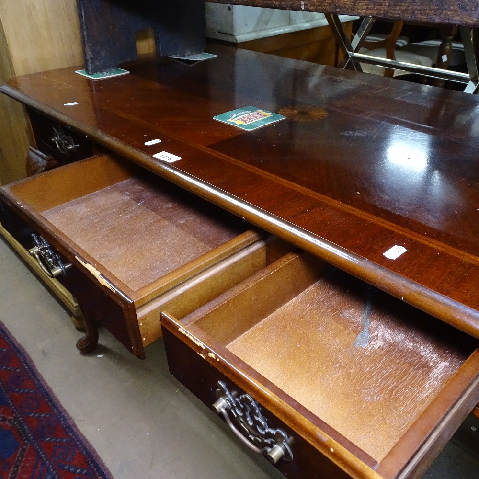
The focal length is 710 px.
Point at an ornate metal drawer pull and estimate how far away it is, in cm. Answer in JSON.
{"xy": [252, 425], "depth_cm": 77.5}
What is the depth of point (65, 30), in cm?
135.9
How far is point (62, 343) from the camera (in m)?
1.347
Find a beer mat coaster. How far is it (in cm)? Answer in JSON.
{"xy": [249, 118], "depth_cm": 109.5}
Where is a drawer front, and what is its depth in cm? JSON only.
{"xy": [58, 139], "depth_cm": 121.9}
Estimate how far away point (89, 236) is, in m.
1.043
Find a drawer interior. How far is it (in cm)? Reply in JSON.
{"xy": [132, 220], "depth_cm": 107.9}
